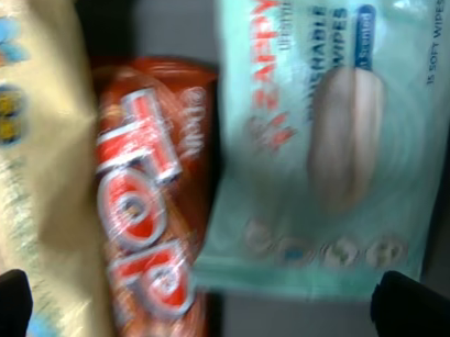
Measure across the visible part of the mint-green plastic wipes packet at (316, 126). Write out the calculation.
Real span: about 7.0 cm
Opposite edges: (222, 120), (447, 136)
Span in pixels = sqrt((447 - 222)^2 + (136 - 120)^2) = 226 px
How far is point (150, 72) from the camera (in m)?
0.130
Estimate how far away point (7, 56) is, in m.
0.112
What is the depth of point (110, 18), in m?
0.135
